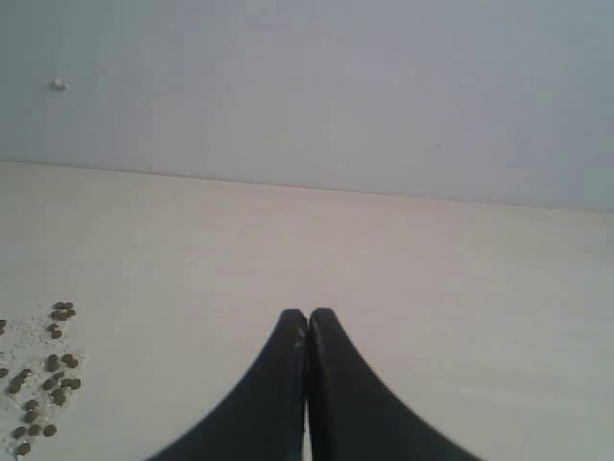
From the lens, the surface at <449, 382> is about 380 mm away.
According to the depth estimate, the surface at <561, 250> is 573 mm from the camera.
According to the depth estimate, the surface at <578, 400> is 370 mm from the camera.
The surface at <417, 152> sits 644 mm from the camera.
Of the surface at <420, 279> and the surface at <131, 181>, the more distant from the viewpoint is the surface at <131, 181>.
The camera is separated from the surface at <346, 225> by 602 mm.
